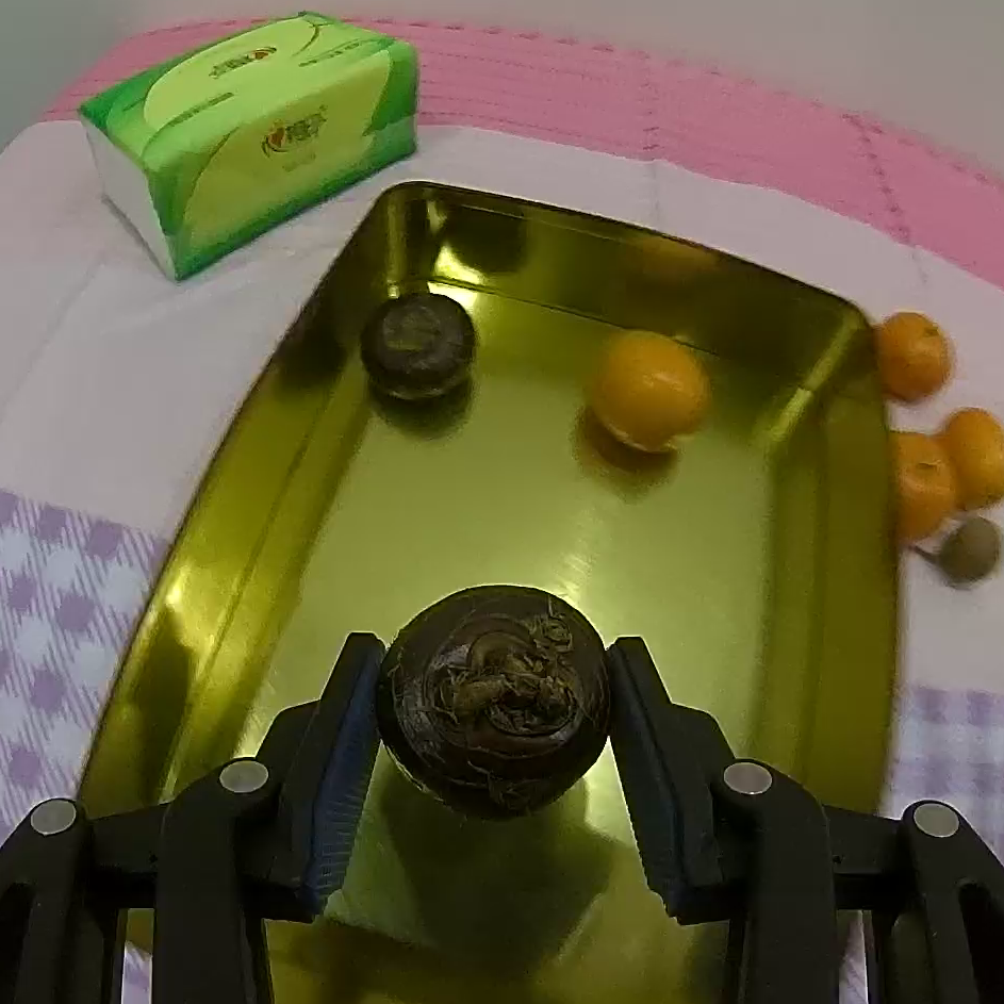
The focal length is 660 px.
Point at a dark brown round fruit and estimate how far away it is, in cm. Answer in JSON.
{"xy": [493, 698], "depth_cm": 9.5}
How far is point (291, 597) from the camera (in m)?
0.18
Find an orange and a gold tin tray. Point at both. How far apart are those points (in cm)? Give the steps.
Orange: at (647, 389), depth ≈ 19.2 cm
Gold tin tray: at (704, 613), depth ≈ 19.0 cm
Offset across the image ≈ 7.0 cm
Depth offset = 19.2 - 19.0 = 0.2 cm
Distance = √(offset across the image² + depth offset²) = √(7.0² + 0.2²) = 7.0 cm
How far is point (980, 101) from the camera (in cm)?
31.5
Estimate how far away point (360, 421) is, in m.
0.21
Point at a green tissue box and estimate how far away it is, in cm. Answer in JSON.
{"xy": [257, 133], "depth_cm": 21.8}
